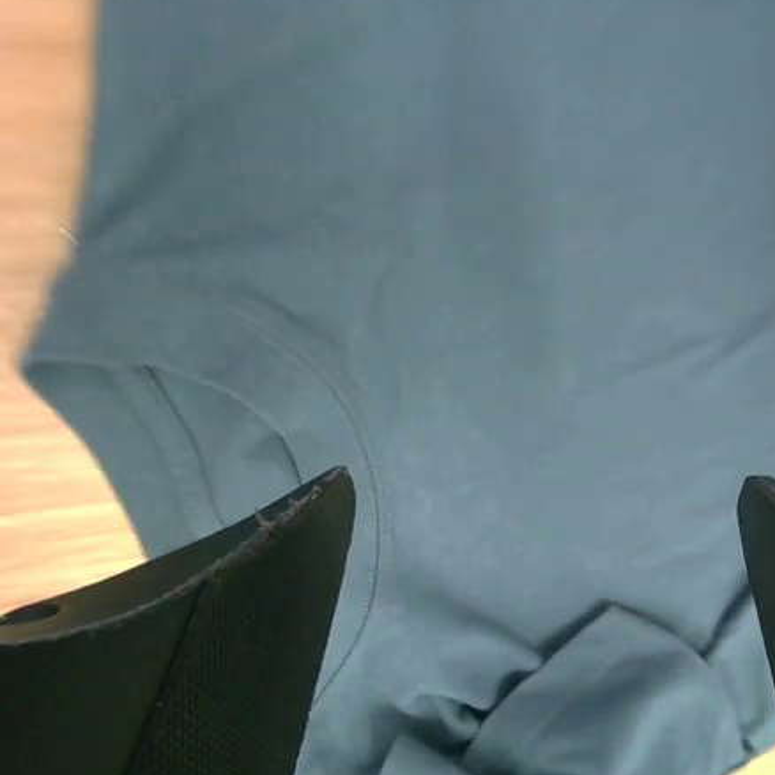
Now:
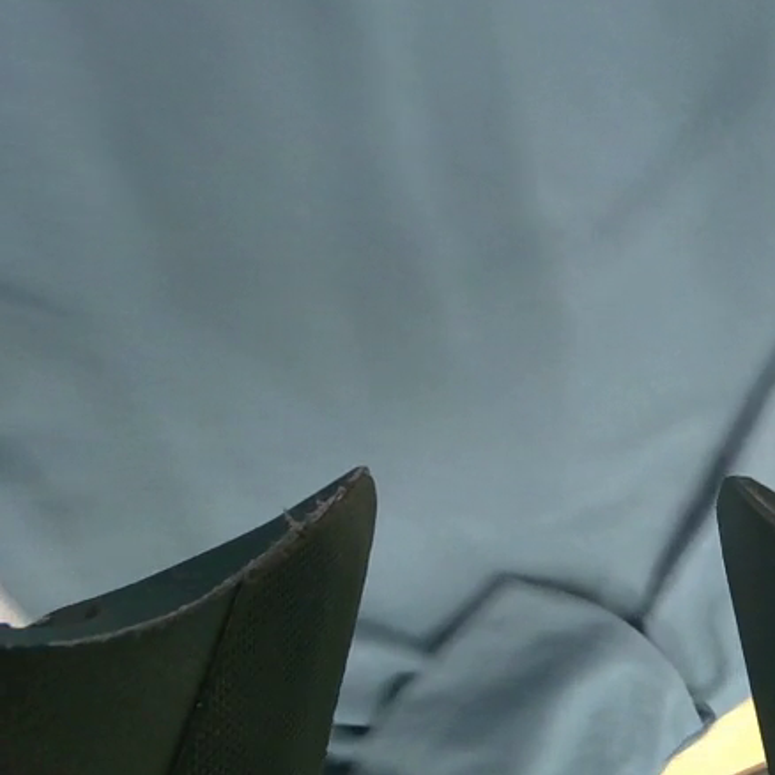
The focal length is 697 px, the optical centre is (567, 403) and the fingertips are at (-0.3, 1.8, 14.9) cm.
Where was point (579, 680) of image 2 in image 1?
[658, 695]
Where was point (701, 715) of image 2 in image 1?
[745, 749]
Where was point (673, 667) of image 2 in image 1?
[728, 699]
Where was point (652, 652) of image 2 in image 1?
[713, 681]
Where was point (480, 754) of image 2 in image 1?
[579, 743]
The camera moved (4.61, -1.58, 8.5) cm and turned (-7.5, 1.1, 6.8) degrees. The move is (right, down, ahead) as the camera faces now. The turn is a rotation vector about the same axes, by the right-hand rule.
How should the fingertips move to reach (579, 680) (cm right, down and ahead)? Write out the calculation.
Same point in image 1: (658, 695)
Lens distortion: small
Corrected for the turn = (658, 695) rotated by (7.5, -1.1, -6.8) degrees = (668, 581)
Parallax in y = 581 − 680 = -99 px
Pixels from centre = 581 − 403 = 178 px
Depth = (focal length × move down − pixels from centre × move ahead) / parallax = (697 × (-1.58) − 178 × 8.5) / (-99) = (-1101.26 − 1513) / (-99) = -2614.26 / (-99) = 26.4 cm
Right of the camera = (x − centre x) × depth / focal length = (579 − 567) × 26.4 / 697 = 0.5 cm
Down from the camera = (y − centre y) × depth / focal length = (680 − 403) × 26.4 / 697 = 10.5 cm
From the fingertips = (right, down, depth) − fingertips = (0.5, 10.5, 26.4) − (-0.3, 1.8, 14.9) = (0.8, 8.7, 11.5) cm
Between the fingers? no
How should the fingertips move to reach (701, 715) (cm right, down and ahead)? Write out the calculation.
Same point in image 1: (745, 749)
Lens distortion: small
Corrected for the turn = (745, 749) rotated by (7.5, -1.1, -6.8) degrees = (754, 620)
Parallax in y = 620 − 715 = -95 px
Pixels from centre = 620 − 403 = 217 px
Depth = (focal length × move down − pixels from centre × move ahead) / parallax = (697 × (-1.58) − 217 × 8.5) / (-95) = (-1101.26 − 1844.5) / (-95) = -2945.76 / (-95) = 31.0 cm
Right of the camera = (x − centre x) × depth / focal length = (701 − 567) × 31.0 / 697 = 6.0 cm
Down from the camera = (y − centre y) × depth / focal length = (715 − 403) × 31.0 / 697 = 13.9 cm
From the fingertips = (right, down, depth) − fingertips = (6.0, 13.9, 31.0) − (-0.3, 1.8, 14.9) = (6.3, 12.1, 16.1) cm
Between the fingers? no
